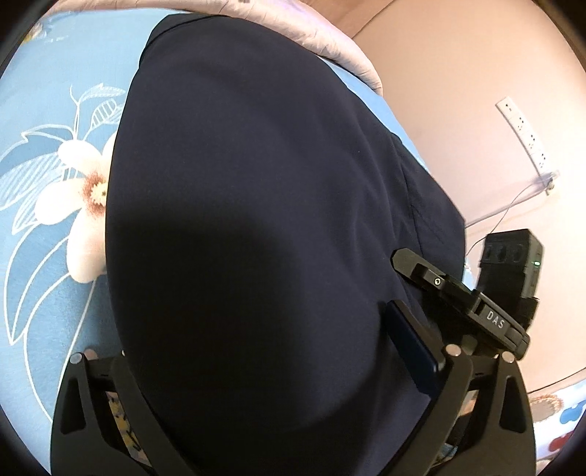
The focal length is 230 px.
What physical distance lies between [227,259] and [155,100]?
0.264 feet

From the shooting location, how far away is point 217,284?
0.239 ft

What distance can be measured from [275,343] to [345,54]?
0.588 m

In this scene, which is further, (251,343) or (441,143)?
(441,143)

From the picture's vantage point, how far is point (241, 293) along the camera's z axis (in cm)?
7.6

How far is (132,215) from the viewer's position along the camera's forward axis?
0.062m

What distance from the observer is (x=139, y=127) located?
0.069 m

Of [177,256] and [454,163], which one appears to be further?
[454,163]

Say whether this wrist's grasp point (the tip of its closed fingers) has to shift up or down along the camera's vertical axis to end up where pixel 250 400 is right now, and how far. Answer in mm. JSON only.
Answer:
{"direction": "down", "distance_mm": 22}

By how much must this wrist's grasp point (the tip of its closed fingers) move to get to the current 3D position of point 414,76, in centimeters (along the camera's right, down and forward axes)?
(60.1, -84.9, 64.2)

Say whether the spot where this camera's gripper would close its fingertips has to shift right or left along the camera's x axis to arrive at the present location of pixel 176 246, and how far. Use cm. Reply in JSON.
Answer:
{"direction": "left", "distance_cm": 3.9}

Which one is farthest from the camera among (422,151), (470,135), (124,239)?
(422,151)

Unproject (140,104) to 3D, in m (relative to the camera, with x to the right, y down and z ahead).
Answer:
(-0.068, -0.061, 0.070)

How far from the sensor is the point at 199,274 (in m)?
0.071

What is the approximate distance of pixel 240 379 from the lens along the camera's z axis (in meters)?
0.067

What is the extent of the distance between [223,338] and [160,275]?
0.098 feet

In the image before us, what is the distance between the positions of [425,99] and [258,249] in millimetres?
1172

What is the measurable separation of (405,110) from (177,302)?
1.201m

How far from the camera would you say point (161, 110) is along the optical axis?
2.90 inches

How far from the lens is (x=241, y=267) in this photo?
77 millimetres

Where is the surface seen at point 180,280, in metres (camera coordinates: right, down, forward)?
(-0.037, 0.013, 0.068)

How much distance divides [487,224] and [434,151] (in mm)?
412

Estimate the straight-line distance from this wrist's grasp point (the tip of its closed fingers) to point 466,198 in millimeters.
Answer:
1029

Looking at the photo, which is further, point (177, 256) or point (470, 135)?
point (470, 135)

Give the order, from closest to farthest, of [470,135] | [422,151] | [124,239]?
[124,239], [470,135], [422,151]

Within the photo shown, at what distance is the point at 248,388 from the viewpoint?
2.64 inches

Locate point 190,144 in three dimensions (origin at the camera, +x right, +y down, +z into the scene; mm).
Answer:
(-40, -38, 77)
